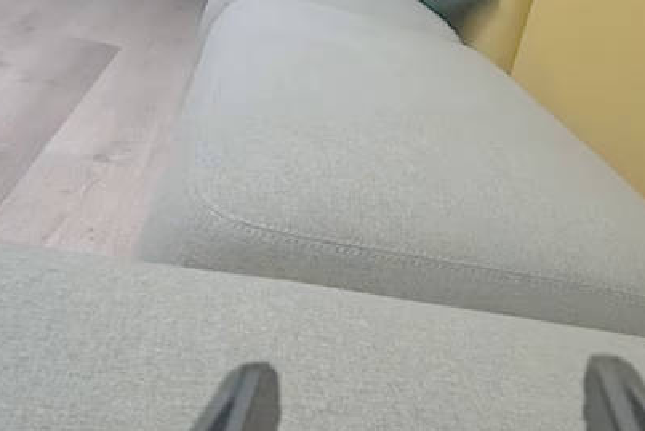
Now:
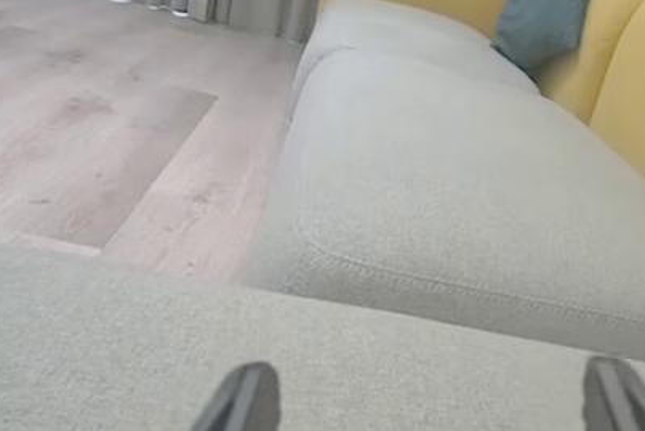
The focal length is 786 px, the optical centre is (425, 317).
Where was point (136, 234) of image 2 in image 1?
[31, 198]
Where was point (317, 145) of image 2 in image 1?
[218, 97]
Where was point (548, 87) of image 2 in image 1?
[467, 34]
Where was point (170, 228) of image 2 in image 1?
[68, 190]
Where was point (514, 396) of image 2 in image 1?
[429, 374]
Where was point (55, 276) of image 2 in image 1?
out of view
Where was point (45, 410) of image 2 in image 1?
out of view
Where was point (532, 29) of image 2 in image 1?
out of view
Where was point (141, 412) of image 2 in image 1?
out of view
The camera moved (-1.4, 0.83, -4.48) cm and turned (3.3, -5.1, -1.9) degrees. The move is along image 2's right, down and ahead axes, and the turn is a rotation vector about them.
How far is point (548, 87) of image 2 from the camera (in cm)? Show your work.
Match in image 1: (467, 34)
Lens distortion: small
Without the rotation = (467, 34) rotated by (-3.3, 5.1, 1.9) degrees = (545, 85)
Disparity in x = 545 − 548 = -3 px, too small to triangulate
Estimated depth ≈ 198.1 cm
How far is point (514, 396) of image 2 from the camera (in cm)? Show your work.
Match in image 1: (429, 374)
Lens distortion: small
Without the rotation = (429, 374) rotated by (-3.3, 5.1, 1.9) degrees = (497, 421)
Disparity in y = 421 − 396 = 25 px
Pixels from centre = 421 − 317 = 104 px
Depth = (focal length × move down − pixels from centre × move ahead) ÷ disparity = (786 × 0.83 − 104 × (-4.48)) ÷ 25 = (652.38 − (-465.92)) ÷ 25 = 1118.3 ÷ 25 = 44.7 cm
